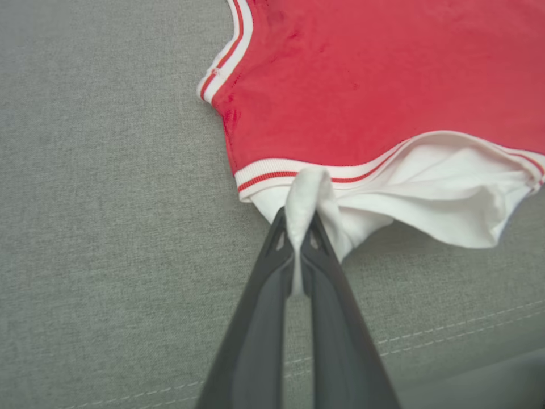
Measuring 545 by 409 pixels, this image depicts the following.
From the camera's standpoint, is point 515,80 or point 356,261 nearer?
point 356,261

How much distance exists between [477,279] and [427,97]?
0.380ft

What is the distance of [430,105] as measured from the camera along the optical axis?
0.565ft

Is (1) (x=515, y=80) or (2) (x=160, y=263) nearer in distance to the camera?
(2) (x=160, y=263)

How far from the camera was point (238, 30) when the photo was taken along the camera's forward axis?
202 mm

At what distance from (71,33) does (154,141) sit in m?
0.140

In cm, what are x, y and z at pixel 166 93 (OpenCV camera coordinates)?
(-6.9, -7.2, 18.1)

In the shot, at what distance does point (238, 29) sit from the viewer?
20.2cm

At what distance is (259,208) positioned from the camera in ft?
0.471

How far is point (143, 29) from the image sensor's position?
21.0cm

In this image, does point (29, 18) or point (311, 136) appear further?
point (29, 18)

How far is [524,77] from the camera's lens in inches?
6.95

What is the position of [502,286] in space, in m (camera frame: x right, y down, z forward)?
(0.118, 0.042, 0.135)

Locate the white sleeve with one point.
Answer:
(435, 199)

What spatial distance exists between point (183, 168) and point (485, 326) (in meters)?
0.177

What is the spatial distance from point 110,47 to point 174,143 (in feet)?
0.355

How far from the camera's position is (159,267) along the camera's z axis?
140 millimetres

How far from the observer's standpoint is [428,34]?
0.197m
